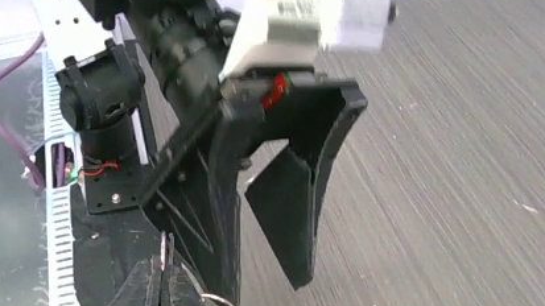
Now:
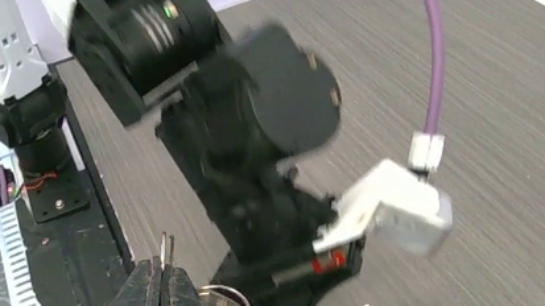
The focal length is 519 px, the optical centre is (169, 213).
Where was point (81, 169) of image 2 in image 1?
[144, 164]
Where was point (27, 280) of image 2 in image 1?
[69, 274]
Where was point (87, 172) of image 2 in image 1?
[150, 169]
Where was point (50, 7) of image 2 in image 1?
moved
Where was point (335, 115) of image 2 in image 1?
moved
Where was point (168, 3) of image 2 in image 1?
moved
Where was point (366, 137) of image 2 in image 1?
[458, 185]
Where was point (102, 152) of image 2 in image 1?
hidden
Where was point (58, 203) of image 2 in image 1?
[115, 197]
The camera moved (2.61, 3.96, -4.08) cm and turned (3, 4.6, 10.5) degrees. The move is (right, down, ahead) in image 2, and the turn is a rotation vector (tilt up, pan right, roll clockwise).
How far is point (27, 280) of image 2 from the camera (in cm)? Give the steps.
Same point in image 1: (69, 274)
Lens distortion: small
Corrected for the turn = (69, 274) rotated by (-3, -4.6, -10.5) degrees = (40, 325)
Parallax in y = 325 − 280 = 45 px
Pixels from centre = 325 − 213 = 112 px
Depth = (focal length × move down − pixels from centre × move ahead) ÷ parallax = (519 × 3.96 − 112 × (-4.08)) ÷ 45 = (2055.24 − (-456.96)) ÷ 45 = 2512.2 ÷ 45 = 55.8 cm
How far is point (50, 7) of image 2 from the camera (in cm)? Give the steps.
Same point in image 1: it moved, so can't triangulate
Estimated depth ≈ 30.8 cm
